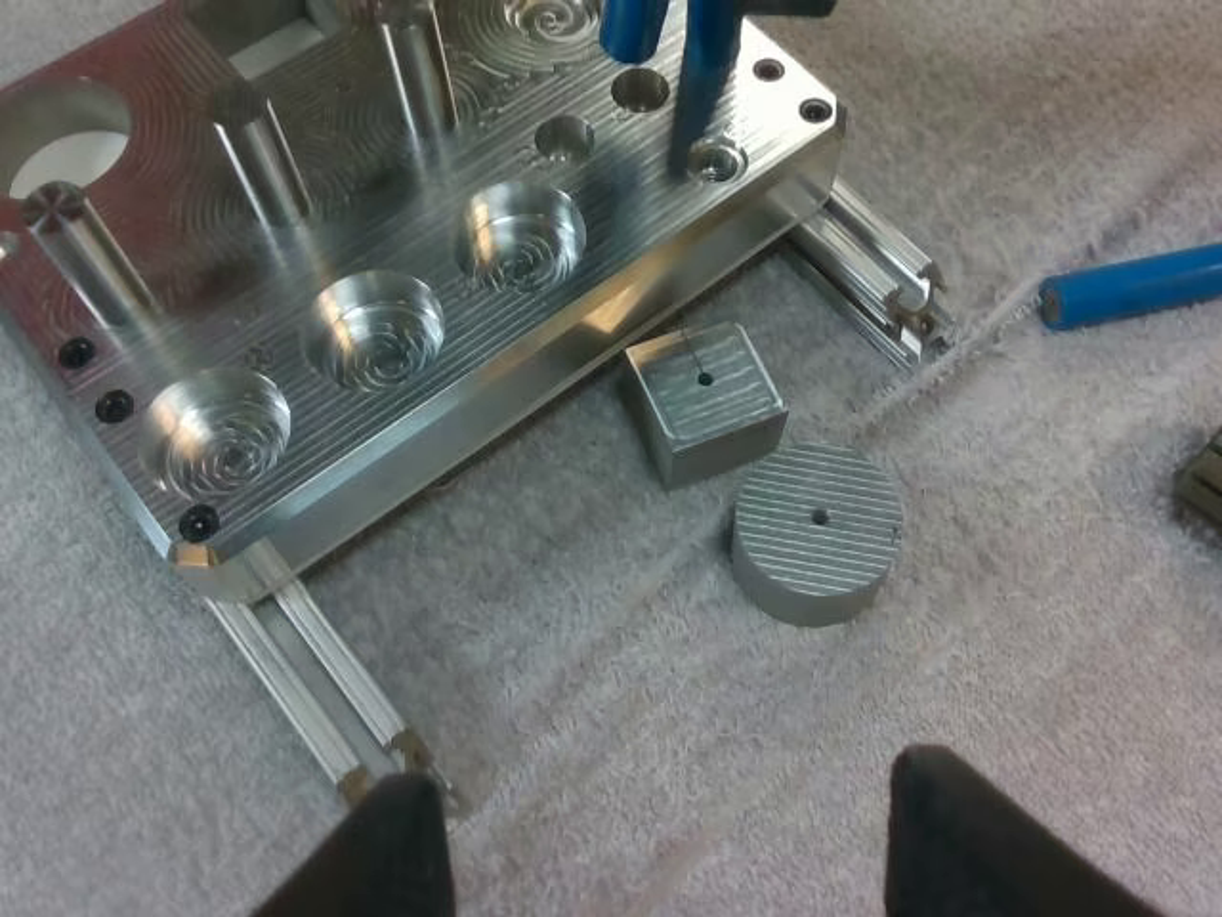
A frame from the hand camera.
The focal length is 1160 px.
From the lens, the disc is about 34.0 centimetres away.
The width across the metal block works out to 4.3 centimetres.
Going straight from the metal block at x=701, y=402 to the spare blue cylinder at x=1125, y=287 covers 15.4 centimetres.
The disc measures 4.9 centimetres across.
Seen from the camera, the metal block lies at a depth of 35.8 centimetres.
